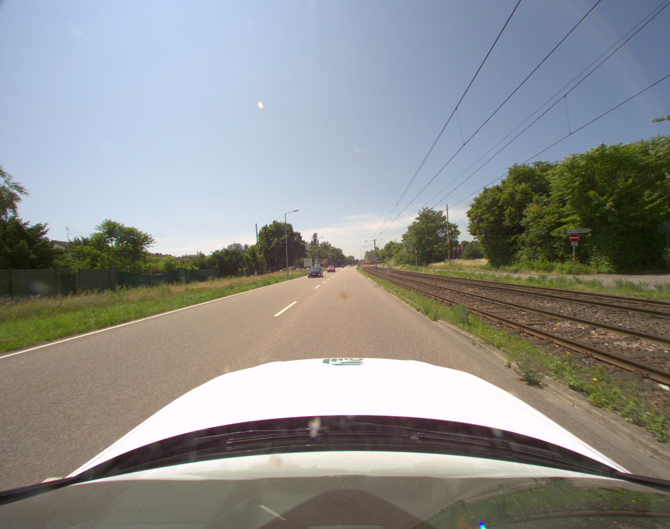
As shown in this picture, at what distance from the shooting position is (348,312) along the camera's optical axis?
8058 millimetres

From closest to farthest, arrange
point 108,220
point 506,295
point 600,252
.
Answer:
point 506,295 → point 600,252 → point 108,220

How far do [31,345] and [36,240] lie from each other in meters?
18.3

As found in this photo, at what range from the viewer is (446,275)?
2419 centimetres

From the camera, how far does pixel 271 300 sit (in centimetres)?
1157

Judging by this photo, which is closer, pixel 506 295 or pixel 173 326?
pixel 173 326

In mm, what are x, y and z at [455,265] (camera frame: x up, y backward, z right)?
(-338, -41884, 19311)

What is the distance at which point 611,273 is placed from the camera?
17137 millimetres

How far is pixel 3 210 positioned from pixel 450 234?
192ft

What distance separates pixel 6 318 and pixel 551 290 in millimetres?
19923

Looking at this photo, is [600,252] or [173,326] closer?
[173,326]

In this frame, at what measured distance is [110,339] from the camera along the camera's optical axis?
5771 millimetres

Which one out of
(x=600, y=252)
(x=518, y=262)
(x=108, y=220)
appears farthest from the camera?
(x=518, y=262)

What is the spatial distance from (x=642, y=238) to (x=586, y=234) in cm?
523

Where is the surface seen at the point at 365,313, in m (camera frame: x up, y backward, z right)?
(-1.56, -7.89, 0.82)

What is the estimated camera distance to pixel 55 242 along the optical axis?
58.7 ft

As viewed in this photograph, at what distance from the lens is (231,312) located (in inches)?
344

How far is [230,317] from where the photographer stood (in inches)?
307

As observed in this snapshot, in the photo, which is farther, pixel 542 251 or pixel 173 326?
pixel 542 251

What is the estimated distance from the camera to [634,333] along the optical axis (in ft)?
15.2

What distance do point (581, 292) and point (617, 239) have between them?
38.3 ft

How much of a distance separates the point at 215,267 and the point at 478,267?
119 ft

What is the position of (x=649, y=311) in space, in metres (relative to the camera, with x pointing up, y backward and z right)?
(-1.16, -6.04, 7.47)
